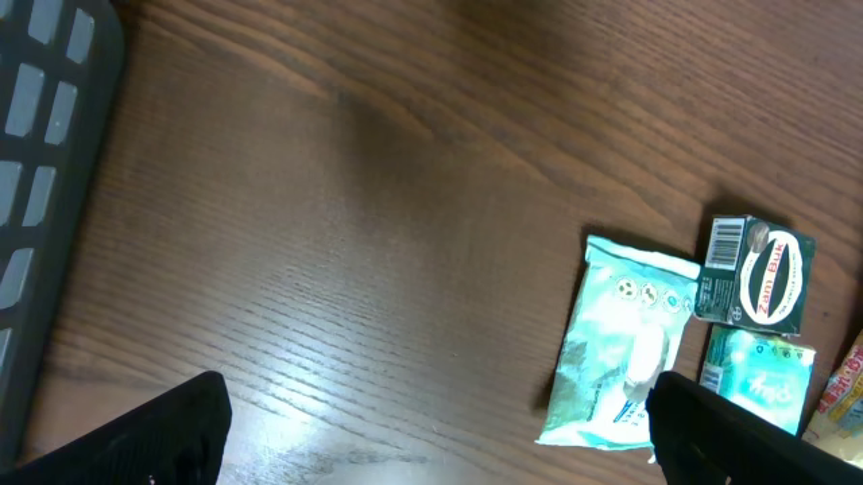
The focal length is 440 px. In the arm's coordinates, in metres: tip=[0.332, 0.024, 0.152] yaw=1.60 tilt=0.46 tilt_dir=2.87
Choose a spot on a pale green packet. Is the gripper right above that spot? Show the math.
Pale green packet: at (634, 303)
Going straight down, the gripper lands at: (392, 296)
Offset right in the picture ~ 0.134 m
Offset up in the picture ~ -0.001 m
Picture right, in the arm's axes = (cos(yaw), sin(yaw)) = (cos(1.60), sin(1.60)) = (-0.029, 1.000)
Picture up, in the arm's axes = (-sin(yaw), cos(yaw)) = (-1.000, -0.029)
Move = offset right * picture right + offset up * picture up = 0.134 * (-0.029, 1.000) + (-0.001) * (-1.000, -0.029) = (-0.003, 0.134) m
New position = tip + move = (0.332, 0.024) + (-0.003, 0.134) = (0.329, 0.158) m
Length of the move = sqrt((-0.003)**2 + 0.134**2) = 0.134 m
Lined up (within 0.02 m)? 0.134 >= 0.02, so no
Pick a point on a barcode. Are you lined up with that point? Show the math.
Barcode: at (726, 235)
Going straight down, the gripper lands at: (392, 296)
Offset right in the picture ~ 0.197 m
Offset up in the picture ~ 0.038 m
Picture right, in the arm's axes = (cos(yaw), sin(yaw)) = (cos(1.60), sin(1.60)) = (-0.029, 1.000)
Picture up, in the arm's axes = (-sin(yaw), cos(yaw)) = (-1.000, -0.029)
Move = offset right * picture right + offset up * picture up = 0.197 * (-0.029, 1.000) + 0.038 * (-1.000, -0.029) = (-0.044, 0.196) m
New position = tip + move = (0.332, 0.024) + (-0.044, 0.196) = (0.288, 0.220) m
Length of the move = sqrt((-0.044)**2 + 0.196**2) = 0.201 m
Lined up (within 0.02 m)? 0.201 >= 0.02, so no
